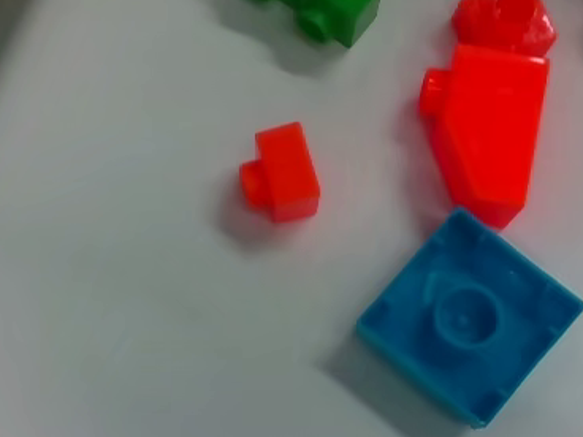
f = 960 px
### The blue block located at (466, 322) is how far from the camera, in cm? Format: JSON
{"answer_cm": 19.0}

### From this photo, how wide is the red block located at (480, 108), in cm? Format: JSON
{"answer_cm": 2.3}

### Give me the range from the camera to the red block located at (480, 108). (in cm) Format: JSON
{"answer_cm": 19.4}

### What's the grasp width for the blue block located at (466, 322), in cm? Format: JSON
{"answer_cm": 3.1}

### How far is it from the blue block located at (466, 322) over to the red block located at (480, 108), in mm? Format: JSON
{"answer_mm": 43}

